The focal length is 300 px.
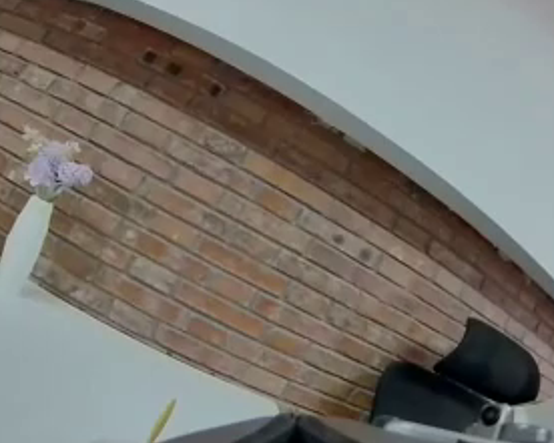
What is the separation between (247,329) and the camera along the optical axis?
0.718 meters

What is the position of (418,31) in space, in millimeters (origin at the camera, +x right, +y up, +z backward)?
(351, 501, -684)

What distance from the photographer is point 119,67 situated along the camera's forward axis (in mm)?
720

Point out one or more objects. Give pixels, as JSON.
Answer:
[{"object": "spoon", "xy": [161, 419]}]

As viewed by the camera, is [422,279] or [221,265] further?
[422,279]

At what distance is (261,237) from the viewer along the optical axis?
2.421 ft

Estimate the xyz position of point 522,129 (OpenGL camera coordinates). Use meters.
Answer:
(0.703, 0.292, -0.724)

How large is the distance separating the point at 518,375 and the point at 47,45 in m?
1.595

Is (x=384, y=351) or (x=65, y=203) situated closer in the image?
(x=65, y=203)

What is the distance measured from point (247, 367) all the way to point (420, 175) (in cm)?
65.6

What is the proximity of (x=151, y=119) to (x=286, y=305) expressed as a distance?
57.3cm

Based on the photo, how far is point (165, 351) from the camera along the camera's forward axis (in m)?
0.683

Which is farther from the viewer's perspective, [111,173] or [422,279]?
[422,279]

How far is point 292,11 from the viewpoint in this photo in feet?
2.090

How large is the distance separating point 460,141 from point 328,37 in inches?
15.93

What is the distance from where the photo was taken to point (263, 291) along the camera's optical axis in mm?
730

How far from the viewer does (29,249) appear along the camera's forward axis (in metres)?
0.547

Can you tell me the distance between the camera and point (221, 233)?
2.377ft
